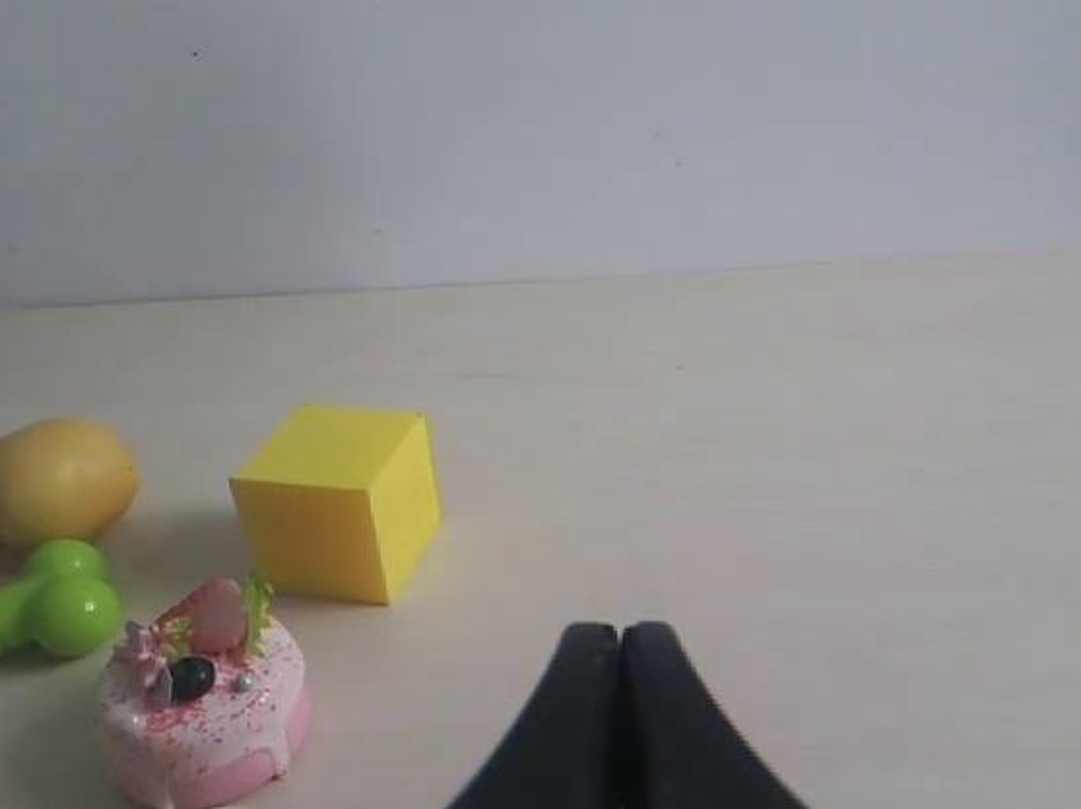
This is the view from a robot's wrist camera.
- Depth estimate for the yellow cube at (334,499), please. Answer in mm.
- 367 millimeters.
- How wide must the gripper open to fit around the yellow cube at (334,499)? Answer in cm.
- 8.8 centimeters.
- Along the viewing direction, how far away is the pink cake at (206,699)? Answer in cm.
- 30.2 centimeters.
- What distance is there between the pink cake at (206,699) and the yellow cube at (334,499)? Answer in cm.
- 8.9 centimeters.
